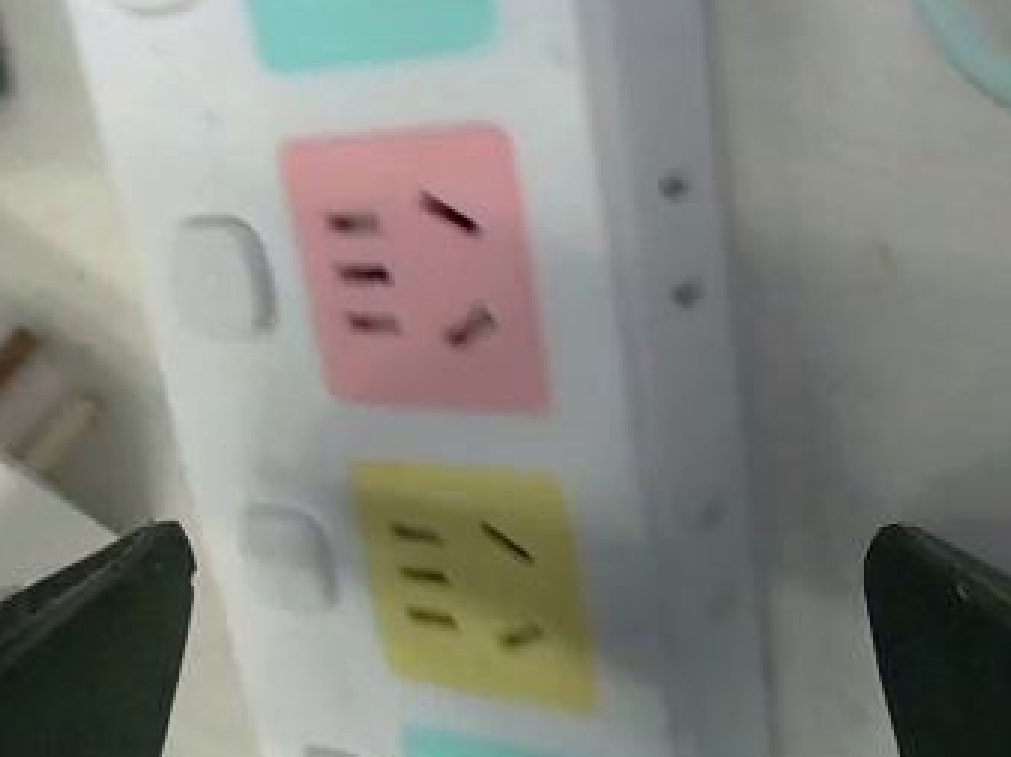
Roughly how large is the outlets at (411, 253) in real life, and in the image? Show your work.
Physical span: about 3.3 cm
Edges: (394, 132), (433, 404)
Apparent span = sqrt((433 - 394)^2 + (404 - 132)^2) = 275 px
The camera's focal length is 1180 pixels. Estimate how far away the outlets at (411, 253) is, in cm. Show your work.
Distance from the camera = focal length * physical span / apparent span = 1180 * 3.3 / 275 = 14.2 cm
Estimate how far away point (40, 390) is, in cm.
23.5
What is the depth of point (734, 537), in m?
0.156
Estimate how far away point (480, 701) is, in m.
0.160
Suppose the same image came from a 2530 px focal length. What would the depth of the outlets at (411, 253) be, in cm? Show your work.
Distance from the camera = focal length * physical span / apparent span = 2530 * 3.3 / 275 = 30.4 cm
